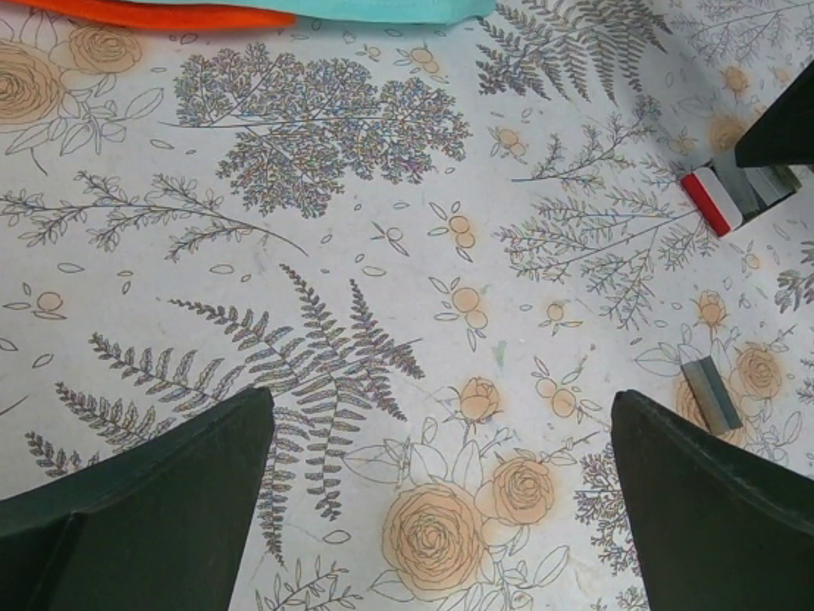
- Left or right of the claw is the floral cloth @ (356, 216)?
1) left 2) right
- 1
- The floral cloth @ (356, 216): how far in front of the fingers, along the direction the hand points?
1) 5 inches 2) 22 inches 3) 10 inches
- 1
